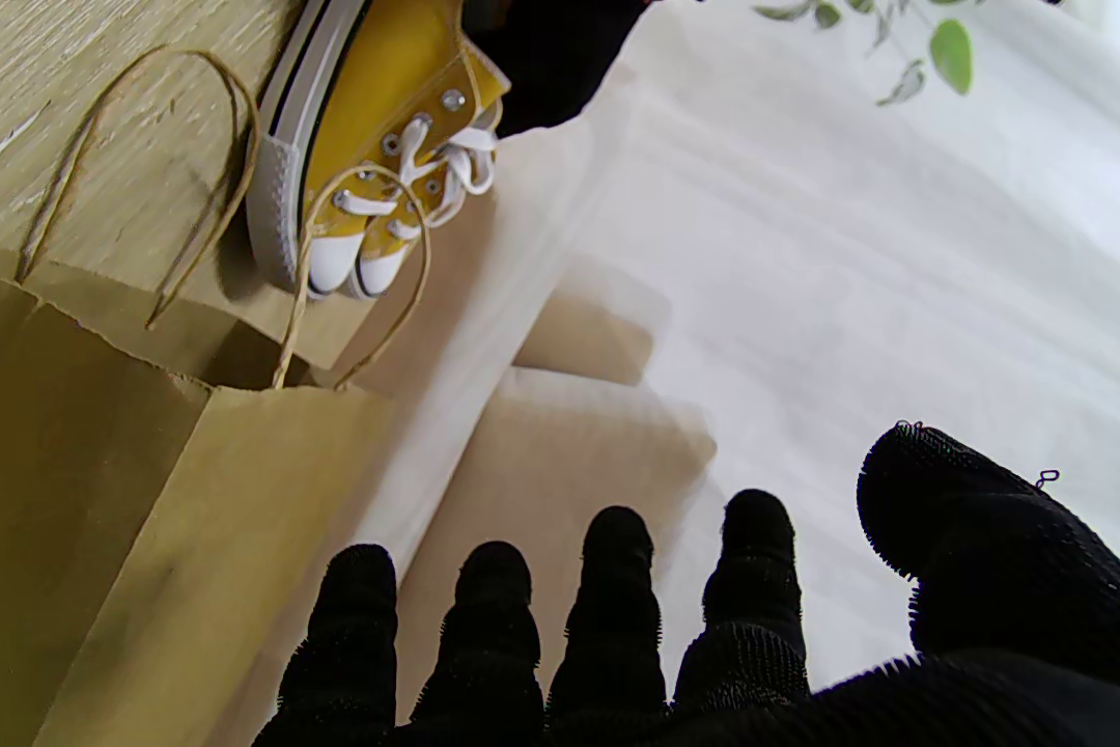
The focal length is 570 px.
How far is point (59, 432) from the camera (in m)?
0.14
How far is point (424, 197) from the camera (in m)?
0.33
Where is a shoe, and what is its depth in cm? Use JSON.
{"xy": [384, 91], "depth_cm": 27.6}
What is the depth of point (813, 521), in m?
0.60
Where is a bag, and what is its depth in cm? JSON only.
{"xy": [162, 480], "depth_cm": 14.0}
